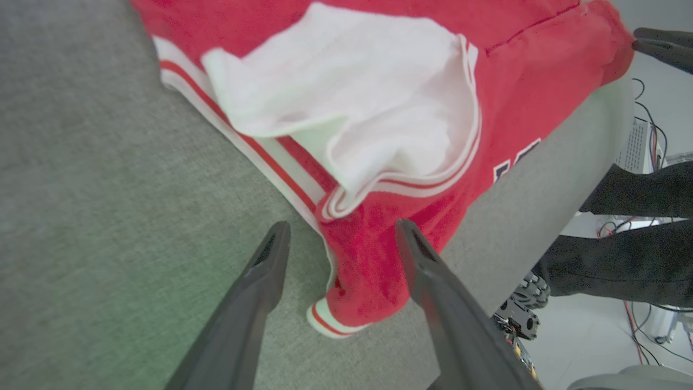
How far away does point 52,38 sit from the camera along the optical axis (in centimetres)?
9.8

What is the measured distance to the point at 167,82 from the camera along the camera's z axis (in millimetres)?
111

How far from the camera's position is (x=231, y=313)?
0.214ft

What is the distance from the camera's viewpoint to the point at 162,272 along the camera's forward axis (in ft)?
0.343
